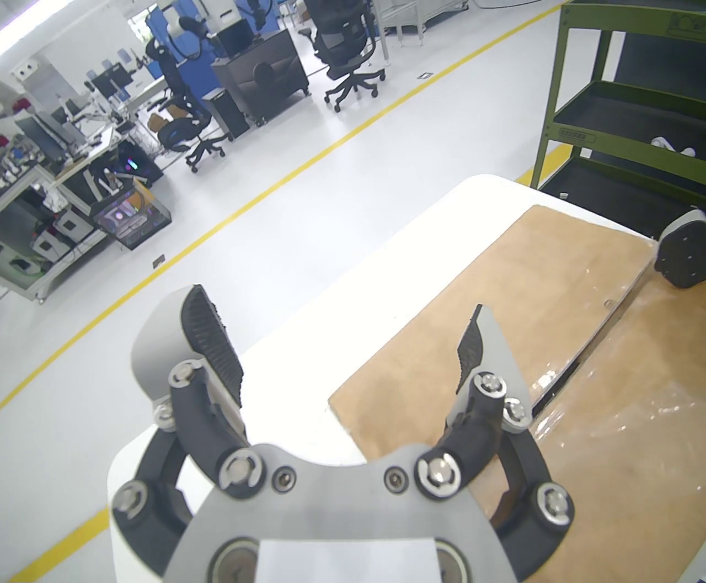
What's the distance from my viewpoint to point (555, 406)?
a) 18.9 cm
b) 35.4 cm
a

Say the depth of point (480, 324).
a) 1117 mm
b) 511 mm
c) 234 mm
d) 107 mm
d

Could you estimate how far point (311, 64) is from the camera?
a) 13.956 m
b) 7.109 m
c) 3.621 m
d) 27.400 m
c

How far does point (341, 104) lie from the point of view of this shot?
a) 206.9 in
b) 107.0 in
b

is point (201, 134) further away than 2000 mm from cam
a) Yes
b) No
a

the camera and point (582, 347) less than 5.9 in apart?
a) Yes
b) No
b

